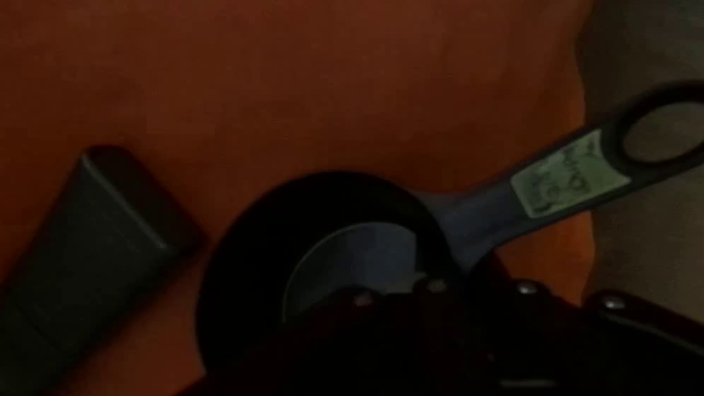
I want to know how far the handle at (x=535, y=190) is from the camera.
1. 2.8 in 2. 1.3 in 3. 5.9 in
3. 5.9 in

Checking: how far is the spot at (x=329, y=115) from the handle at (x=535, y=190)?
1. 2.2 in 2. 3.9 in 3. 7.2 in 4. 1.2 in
2. 3.9 in

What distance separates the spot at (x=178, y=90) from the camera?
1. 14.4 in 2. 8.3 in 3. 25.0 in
2. 8.3 in

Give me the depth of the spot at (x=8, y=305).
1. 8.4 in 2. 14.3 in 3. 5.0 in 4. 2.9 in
1. 8.4 in

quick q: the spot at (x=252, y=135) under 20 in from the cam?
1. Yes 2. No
1. Yes

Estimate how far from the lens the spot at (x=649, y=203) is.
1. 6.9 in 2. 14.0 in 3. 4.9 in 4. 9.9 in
2. 14.0 in

